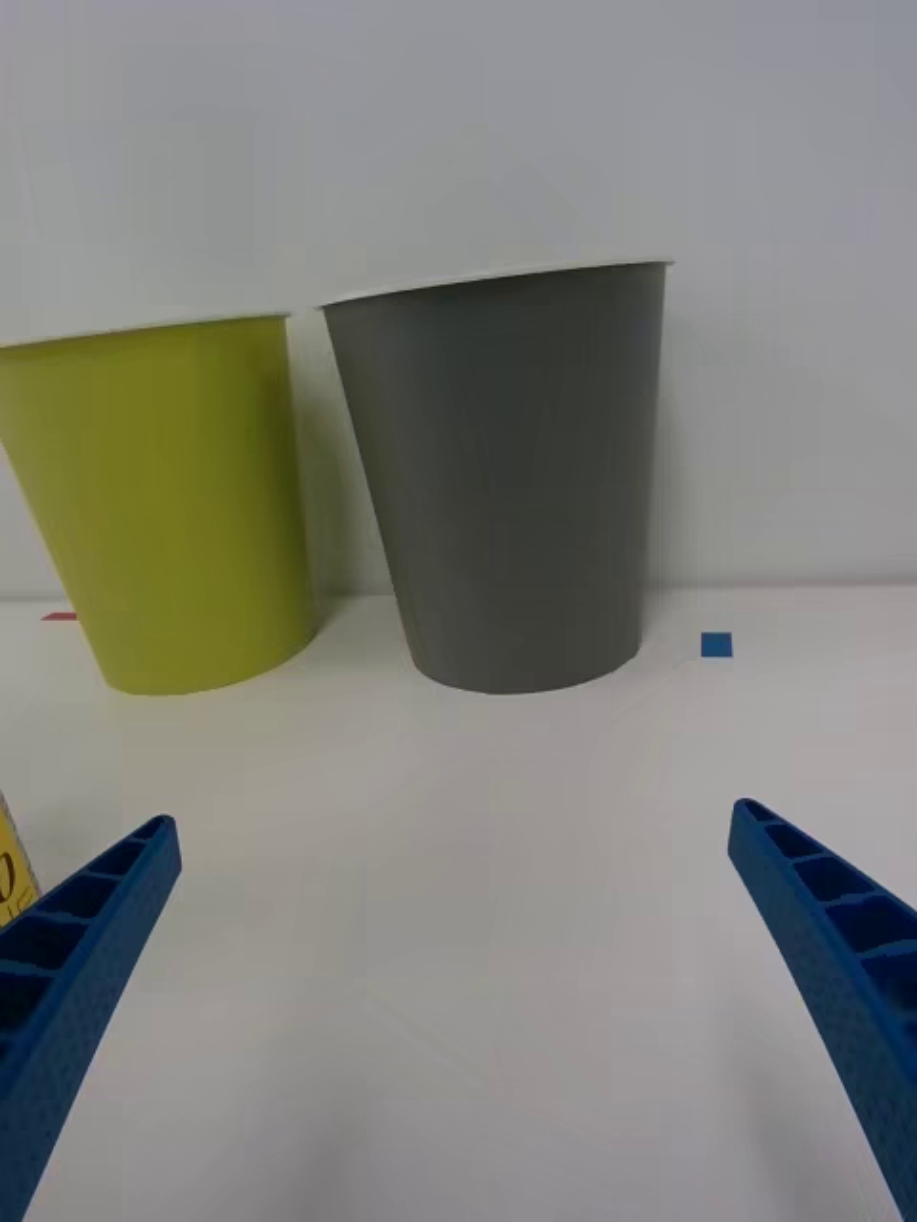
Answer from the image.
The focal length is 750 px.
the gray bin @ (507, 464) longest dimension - 8.8 inches
